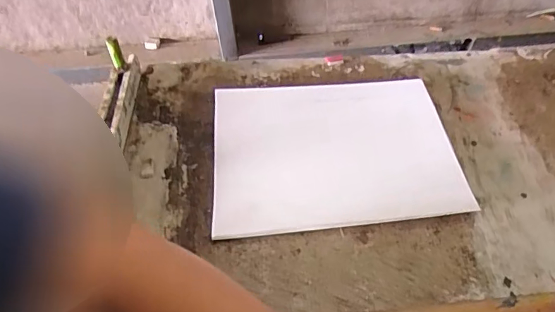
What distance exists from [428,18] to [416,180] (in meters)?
0.683

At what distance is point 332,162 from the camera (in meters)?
0.517

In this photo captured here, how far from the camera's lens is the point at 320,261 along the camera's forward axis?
0.455 m

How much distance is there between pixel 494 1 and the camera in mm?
1029

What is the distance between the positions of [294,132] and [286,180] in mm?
72

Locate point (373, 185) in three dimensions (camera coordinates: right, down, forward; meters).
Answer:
(0.106, 0.032, 0.498)

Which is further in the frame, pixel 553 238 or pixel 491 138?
pixel 491 138

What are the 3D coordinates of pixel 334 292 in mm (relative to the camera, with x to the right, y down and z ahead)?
(54, 129, 431)

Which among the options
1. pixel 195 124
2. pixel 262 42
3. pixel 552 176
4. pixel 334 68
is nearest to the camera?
pixel 552 176

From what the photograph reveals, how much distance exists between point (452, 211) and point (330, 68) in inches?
11.16

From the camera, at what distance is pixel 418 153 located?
0.517 metres

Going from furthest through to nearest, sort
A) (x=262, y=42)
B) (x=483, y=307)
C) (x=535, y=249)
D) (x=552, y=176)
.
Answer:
(x=262, y=42), (x=552, y=176), (x=535, y=249), (x=483, y=307)

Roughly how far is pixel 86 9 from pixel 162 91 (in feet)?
1.612

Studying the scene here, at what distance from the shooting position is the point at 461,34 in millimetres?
1003

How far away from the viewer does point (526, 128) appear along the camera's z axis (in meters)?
0.554

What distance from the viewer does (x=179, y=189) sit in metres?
0.525

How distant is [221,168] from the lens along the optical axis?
1.709 ft

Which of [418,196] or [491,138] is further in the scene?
[491,138]

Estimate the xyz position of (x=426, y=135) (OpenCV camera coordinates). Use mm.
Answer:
(176, -24, 530)

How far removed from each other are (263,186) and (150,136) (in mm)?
169

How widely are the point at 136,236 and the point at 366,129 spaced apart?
33.9 centimetres

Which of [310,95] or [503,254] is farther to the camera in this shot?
[310,95]

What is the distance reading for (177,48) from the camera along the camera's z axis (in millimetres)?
1060
